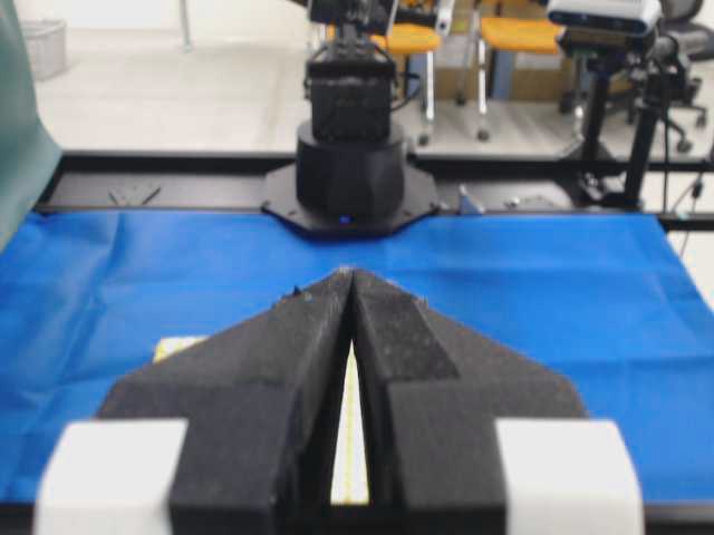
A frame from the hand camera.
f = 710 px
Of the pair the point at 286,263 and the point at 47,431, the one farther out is the point at 286,263.
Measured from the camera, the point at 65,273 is 671 millimetres away.
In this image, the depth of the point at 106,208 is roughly 778 millimetres.
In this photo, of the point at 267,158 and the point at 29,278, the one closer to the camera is the point at 29,278.
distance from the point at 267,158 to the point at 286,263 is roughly 241 millimetres
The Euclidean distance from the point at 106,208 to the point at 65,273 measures 127 millimetres.
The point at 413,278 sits 669 millimetres from the camera.
